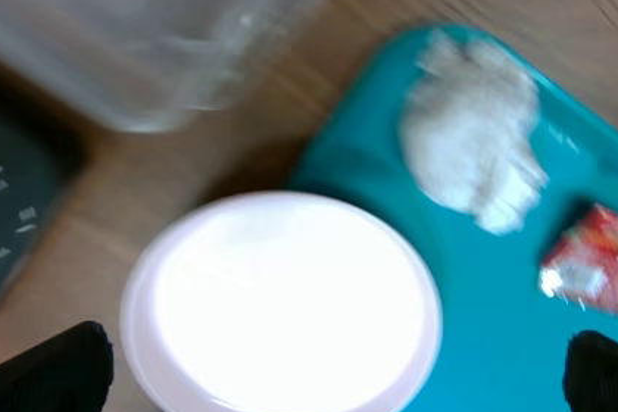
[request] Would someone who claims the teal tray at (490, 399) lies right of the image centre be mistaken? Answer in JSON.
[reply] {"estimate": "no"}
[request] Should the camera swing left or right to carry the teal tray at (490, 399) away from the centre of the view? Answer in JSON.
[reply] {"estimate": "left"}
